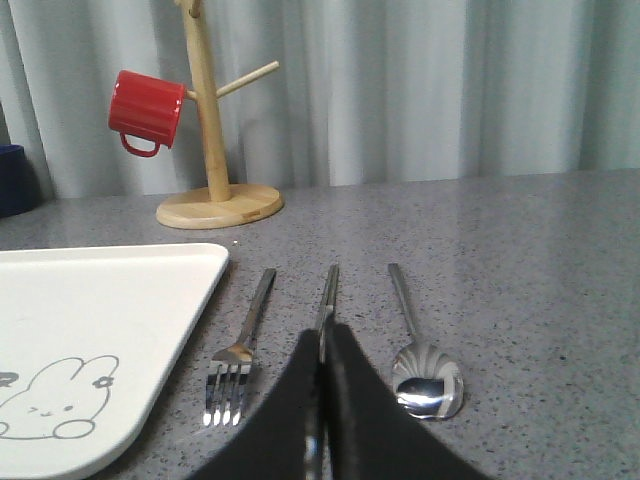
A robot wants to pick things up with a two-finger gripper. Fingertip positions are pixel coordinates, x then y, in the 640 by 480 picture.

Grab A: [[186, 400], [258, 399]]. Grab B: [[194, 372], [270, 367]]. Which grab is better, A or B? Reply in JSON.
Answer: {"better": "B", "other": "slips"}

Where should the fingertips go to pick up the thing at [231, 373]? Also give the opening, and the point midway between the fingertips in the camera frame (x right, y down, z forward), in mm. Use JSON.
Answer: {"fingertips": [[189, 380], [272, 374]], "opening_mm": 47, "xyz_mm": [-49, 84, 281]}

